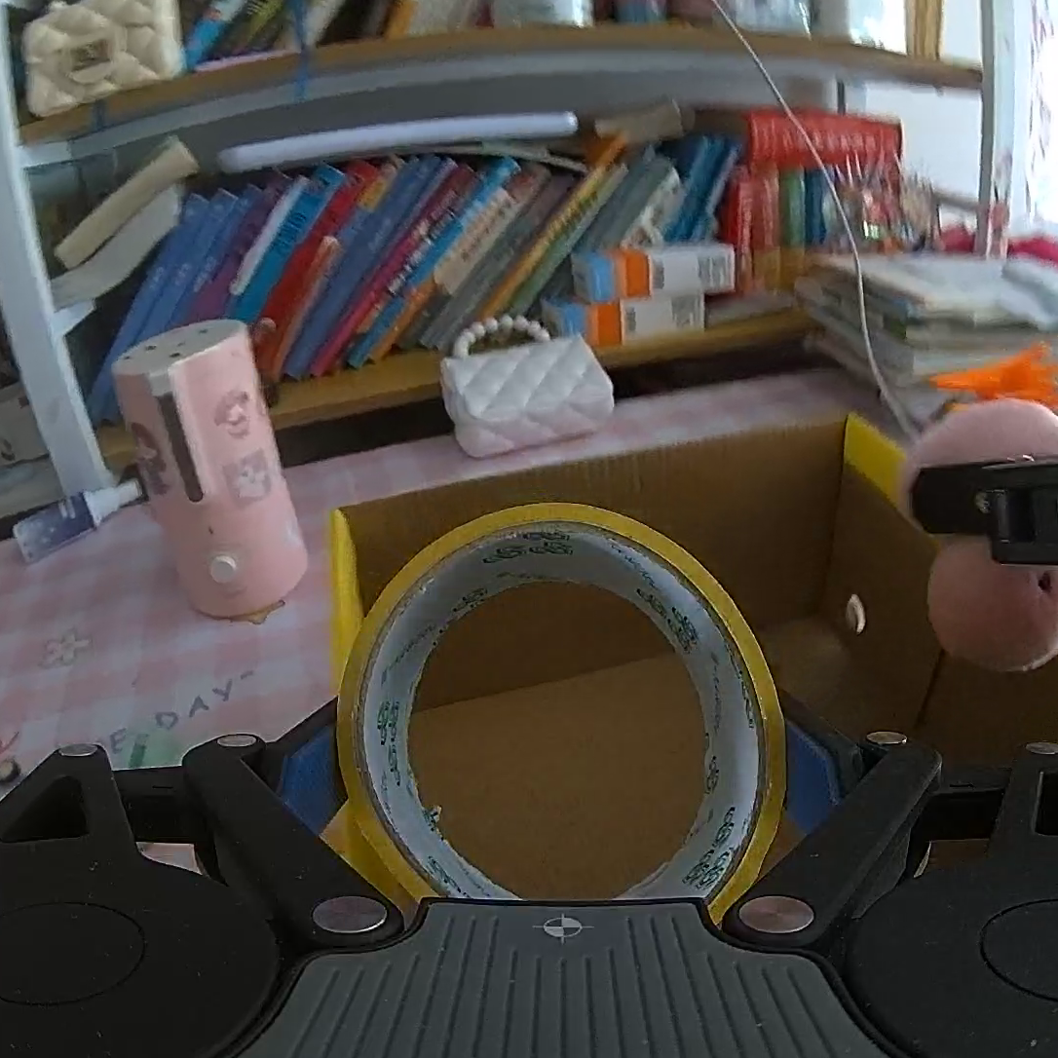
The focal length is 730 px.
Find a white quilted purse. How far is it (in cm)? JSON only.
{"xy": [525, 389], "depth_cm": 54.9}
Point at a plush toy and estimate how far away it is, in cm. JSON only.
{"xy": [1002, 624], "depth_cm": 15.8}
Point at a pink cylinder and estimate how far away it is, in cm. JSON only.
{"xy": [213, 476], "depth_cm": 36.3}
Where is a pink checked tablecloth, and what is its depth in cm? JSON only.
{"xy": [28, 634], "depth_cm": 39.8}
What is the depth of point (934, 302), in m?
0.480
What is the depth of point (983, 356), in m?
0.499
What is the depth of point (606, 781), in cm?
30.5
